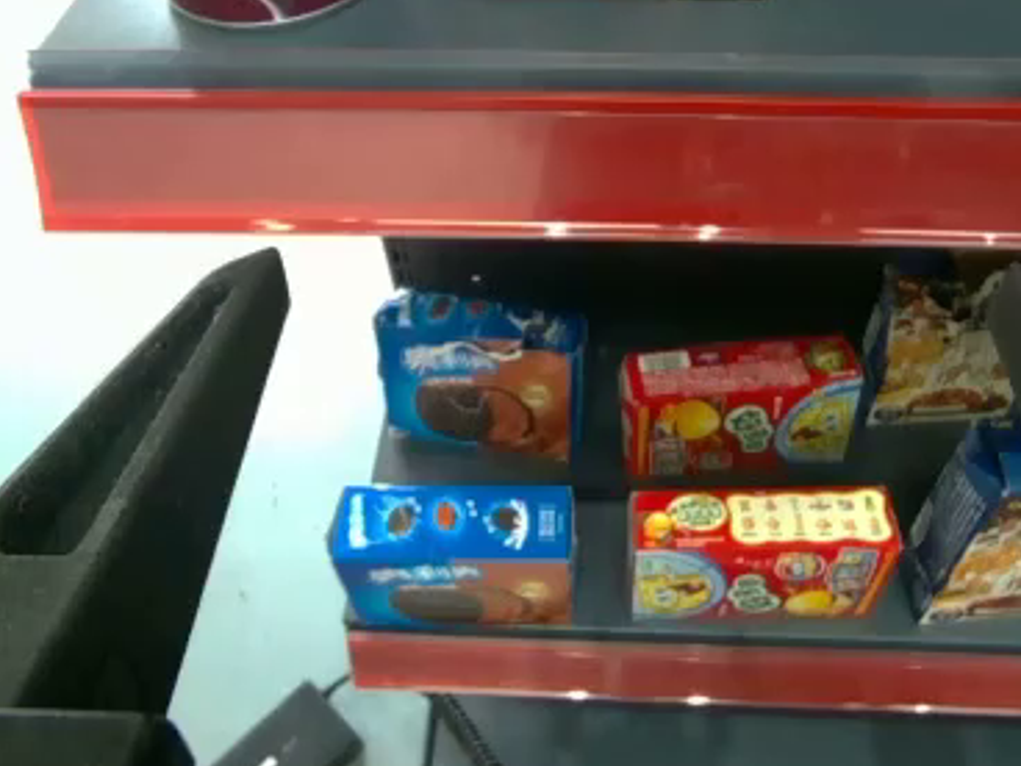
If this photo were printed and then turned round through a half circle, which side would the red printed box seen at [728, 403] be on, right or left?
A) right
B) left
B) left
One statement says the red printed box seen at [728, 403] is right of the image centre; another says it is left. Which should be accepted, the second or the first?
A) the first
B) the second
A) the first
